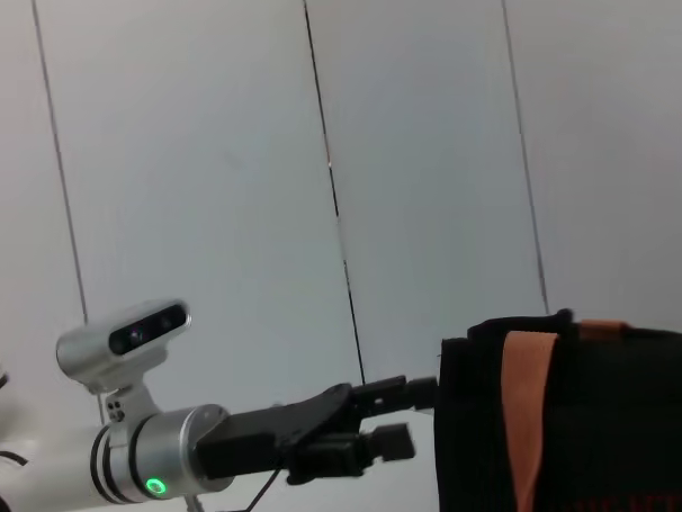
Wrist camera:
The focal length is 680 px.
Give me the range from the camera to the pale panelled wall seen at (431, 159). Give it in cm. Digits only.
87.5
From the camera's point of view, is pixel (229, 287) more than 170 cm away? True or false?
false
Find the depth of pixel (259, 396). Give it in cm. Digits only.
99.6
